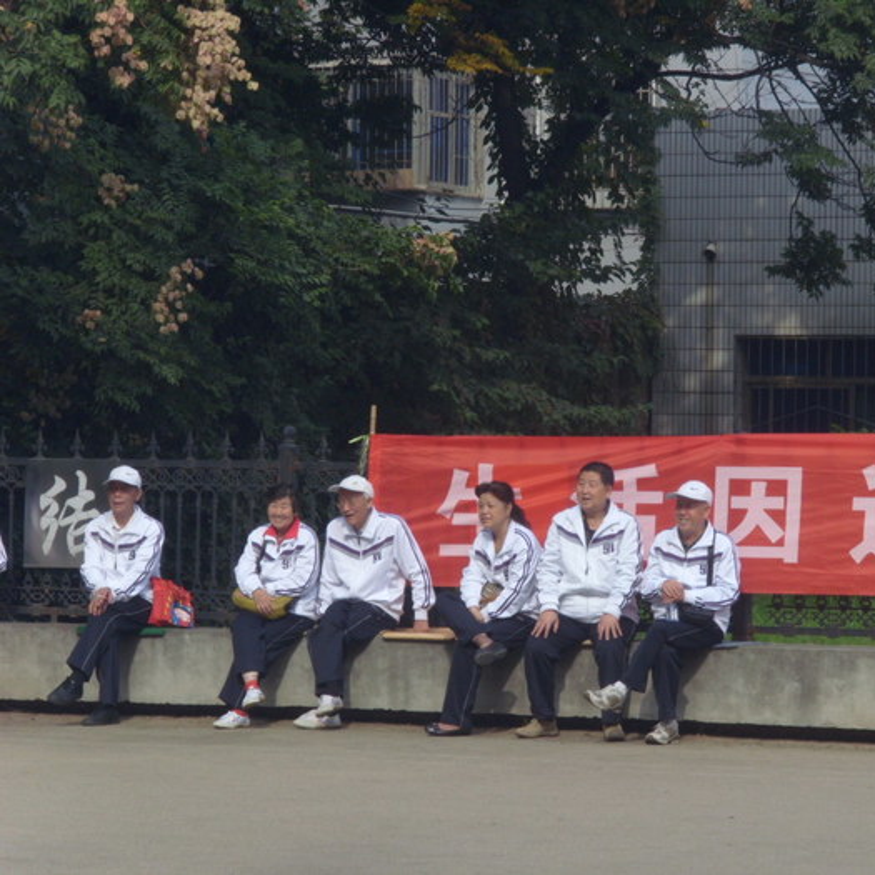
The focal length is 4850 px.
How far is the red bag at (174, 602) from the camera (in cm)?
2546.7
